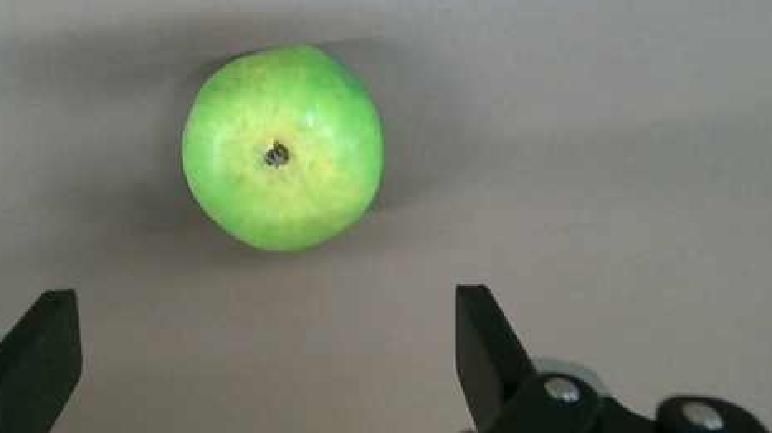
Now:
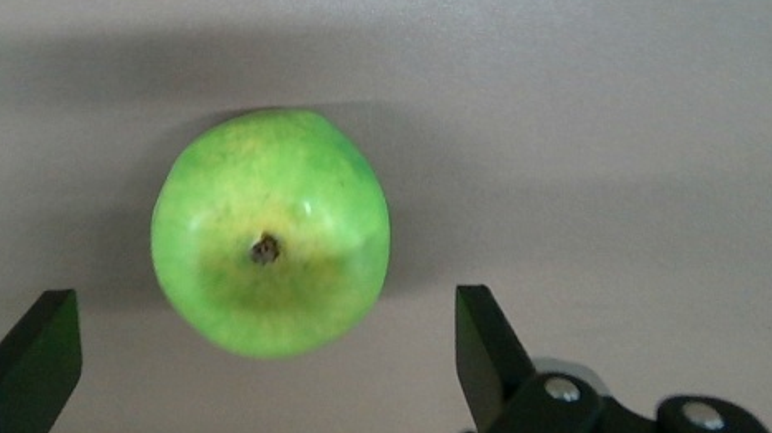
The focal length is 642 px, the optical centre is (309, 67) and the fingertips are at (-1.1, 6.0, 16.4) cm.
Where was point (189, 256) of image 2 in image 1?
[215, 164]
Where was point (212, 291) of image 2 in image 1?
[235, 191]
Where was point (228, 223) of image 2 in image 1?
[246, 134]
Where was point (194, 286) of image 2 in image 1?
[220, 189]
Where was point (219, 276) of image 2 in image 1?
[240, 179]
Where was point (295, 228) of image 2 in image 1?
[300, 135]
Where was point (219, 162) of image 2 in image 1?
[235, 86]
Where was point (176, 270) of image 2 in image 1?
[204, 176]
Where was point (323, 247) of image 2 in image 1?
[324, 149]
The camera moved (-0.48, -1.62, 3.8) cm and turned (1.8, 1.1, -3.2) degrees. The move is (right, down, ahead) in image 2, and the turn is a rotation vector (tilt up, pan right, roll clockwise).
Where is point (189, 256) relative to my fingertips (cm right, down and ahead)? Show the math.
Same point in image 1: (215, 164)
Lens distortion: small
With the camera's turn undone = (215, 164) rotated by (-1.8, -1.1, 3.2) degrees = (196, 179)
Parallax in y = 179 − 256 = -77 px
Pixels from centre = 179 − 67 = 112 px
Depth = (focal length × move down − pixels from centre × move ahead) ÷ parallax = (642 × (-1.62) − 112 × 3.8) ÷ (-77) = (-1040.04 − 425.6) ÷ (-77) = -1465.64 ÷ (-77) = 19.0 cm
Right of the camera = (x − centre x) × depth ÷ focal length = (189 − 309) × 19.0 ÷ 642 = -3.6 cm
Down from the camera = (y − centre y) × depth ÷ focal length = (256 − 67) × 19.0 ÷ 642 = 5.6 cm
Offset = (right, down, depth) − fingertips = (-3.6, 5.6, 19.0) − (-1.1, 6.0, 16.4) = (-2.5, -0.4, 2.6) cm
Between the fingers? no
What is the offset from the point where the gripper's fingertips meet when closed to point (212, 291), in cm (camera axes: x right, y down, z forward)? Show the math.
Same point in image 1: (235, 191)
Lens distortion: small
With the camera's turn undone = (235, 191) rotated by (-1.8, -1.1, 3.2) degrees = (215, 208)
Parallax in y = 208 − 291 = -83 px
Pixels from centre = 208 − 67 = 141 px
Depth = (focal length × move down − pixels from centre × move ahead) ÷ parallax = (642 × (-1.62) − 141 × 3.8) ÷ (-83) = (-1040.04 − 535.8) ÷ (-83) = -1575.84 ÷ (-83) = 19.0 cm
Right of the camera = (x − centre x) × depth ÷ focal length = (212 − 309) × 19.0 ÷ 642 = -2.9 cm
Down from the camera = (y − centre y) × depth ÷ focal length = (291 − 67) × 19.0 ÷ 642 = 6.6 cm
Offset = (right, down, depth) − fingertips = (-2.9, 6.6, 19.0) − (-1.1, 6.0, 16.4) = (-1.8, 0.6, 2.6) cm
Between the fingers? no
